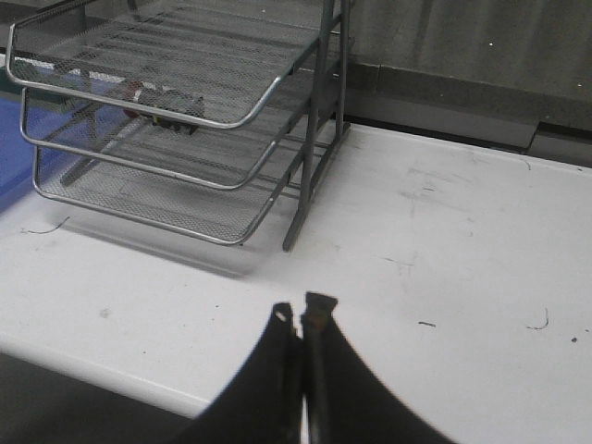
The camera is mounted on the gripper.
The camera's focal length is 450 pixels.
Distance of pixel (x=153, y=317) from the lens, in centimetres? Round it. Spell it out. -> forty centimetres
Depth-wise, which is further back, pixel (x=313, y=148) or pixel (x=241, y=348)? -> pixel (x=313, y=148)
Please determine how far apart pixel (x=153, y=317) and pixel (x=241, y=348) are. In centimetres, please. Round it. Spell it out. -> nine centimetres
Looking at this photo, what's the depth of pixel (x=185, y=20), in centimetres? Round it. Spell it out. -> fifty-five centimetres
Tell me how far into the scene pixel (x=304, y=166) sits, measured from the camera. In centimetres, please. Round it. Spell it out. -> forty-nine centimetres
